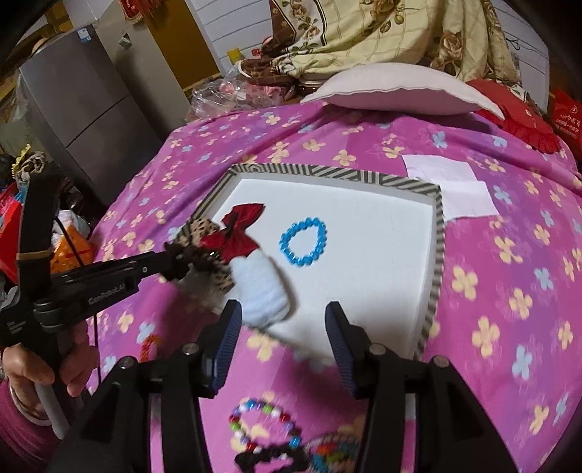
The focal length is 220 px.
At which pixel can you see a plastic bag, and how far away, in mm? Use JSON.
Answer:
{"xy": [232, 91], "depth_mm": 746}

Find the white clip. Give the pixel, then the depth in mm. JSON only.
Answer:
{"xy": [265, 291], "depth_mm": 203}

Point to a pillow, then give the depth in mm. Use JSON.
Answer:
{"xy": [396, 89], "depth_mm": 286}

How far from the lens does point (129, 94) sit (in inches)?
34.74

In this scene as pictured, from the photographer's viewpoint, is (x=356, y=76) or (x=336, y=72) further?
(x=336, y=72)

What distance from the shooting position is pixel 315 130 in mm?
402

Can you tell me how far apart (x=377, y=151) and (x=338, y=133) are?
0.096 m

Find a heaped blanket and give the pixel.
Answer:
(382, 32)

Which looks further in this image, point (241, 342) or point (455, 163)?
point (455, 163)

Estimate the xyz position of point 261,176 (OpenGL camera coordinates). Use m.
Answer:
(-0.033, 0.123, -0.365)

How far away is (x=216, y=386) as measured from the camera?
69mm

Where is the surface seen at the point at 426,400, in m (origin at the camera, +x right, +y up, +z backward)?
(0.051, -0.054, -0.052)

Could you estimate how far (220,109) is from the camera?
0.717 meters

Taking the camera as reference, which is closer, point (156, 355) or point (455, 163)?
point (156, 355)

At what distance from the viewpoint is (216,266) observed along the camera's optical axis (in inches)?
10.76

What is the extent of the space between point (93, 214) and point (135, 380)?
1.412 metres

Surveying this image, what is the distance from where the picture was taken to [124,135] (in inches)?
38.25

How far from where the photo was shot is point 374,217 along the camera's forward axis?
0.856 feet

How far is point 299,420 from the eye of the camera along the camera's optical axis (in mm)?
161

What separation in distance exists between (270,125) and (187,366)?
581 mm

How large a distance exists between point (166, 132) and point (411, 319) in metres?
1.911

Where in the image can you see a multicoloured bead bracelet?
(262, 422)
